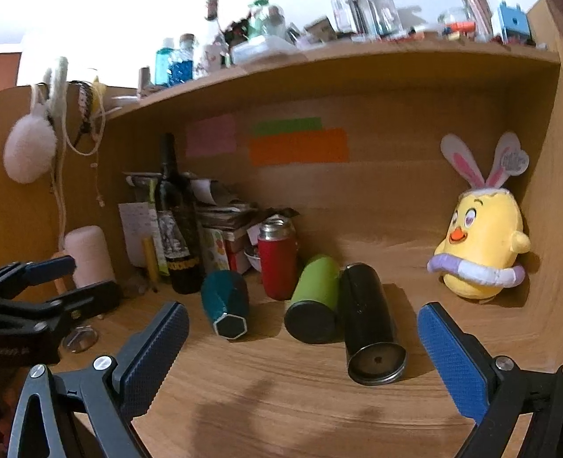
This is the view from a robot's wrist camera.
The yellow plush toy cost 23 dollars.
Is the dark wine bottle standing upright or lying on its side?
Upright

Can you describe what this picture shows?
Black and blue gripper parts reach into view in front of a wooden desk holding several colorful containers, a wine bottle and a yellow plush with bunny ears, with a cluttered shelf above.

Could you estimate how far the teal faceted cup @ x=226, y=302 is from the camera? (in inches)
13.7

What's the distance from my viewpoint to the cluttered shelf @ x=351, y=55? (in inches)
9.8

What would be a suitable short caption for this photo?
Cluttered wooden desk with shelf

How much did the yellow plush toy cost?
The yellow plush toy cost 23 dollars.

